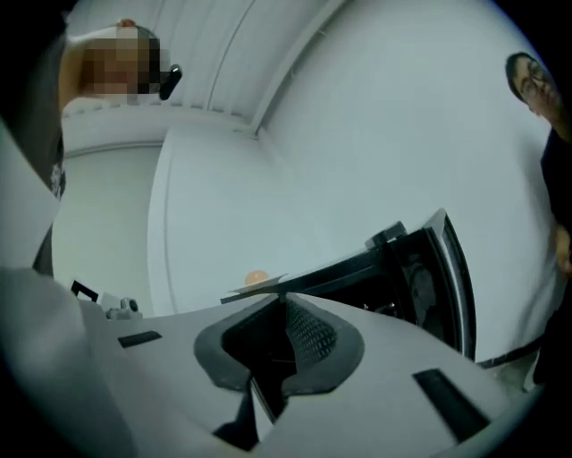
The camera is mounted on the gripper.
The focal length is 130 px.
Which is the closer of the two, the surface at column 380, row 154 or the surface at column 195, row 205? The closer one is the surface at column 380, row 154.
Which has the larger depth value, the surface at column 304, row 183 or the surface at column 264, row 264? The more distant is the surface at column 304, row 183.
How far back from the lens is the surface at column 323, row 218, in centimeters? 100.3 cm.
Could you check which is nearer to the camera, the surface at column 254, row 107 or the surface at column 393, row 182? The surface at column 393, row 182.
What distance separates the surface at column 264, row 264 from the surface at column 254, row 107, in centimeters? Roughly 185.6 cm.
Give an estimate of the distance between the surface at column 304, row 183 and the surface at column 380, row 154. I need it in centimeters. Around 61.0 cm, point to point.
